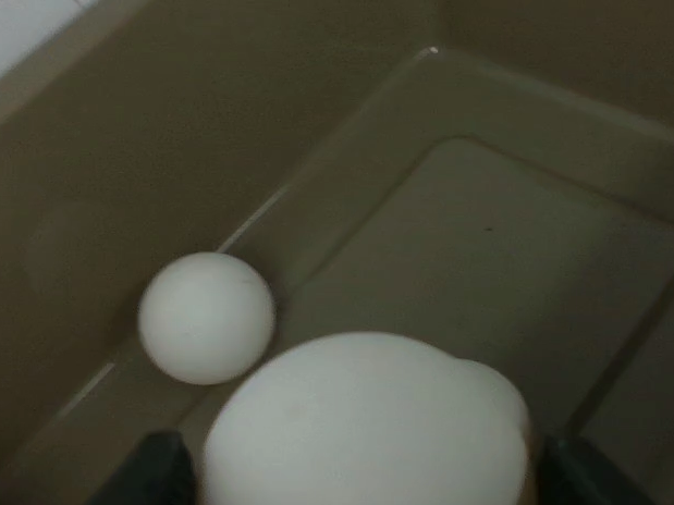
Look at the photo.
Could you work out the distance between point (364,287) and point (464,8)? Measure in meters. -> roughly 0.111 m
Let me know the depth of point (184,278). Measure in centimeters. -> roughly 28.8 cm
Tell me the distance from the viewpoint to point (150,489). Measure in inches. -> roughly 3.9 in
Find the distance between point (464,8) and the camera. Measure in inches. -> roughly 14.0 in
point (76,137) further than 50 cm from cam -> no
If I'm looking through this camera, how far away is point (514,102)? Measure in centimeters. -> roughly 36.3 cm
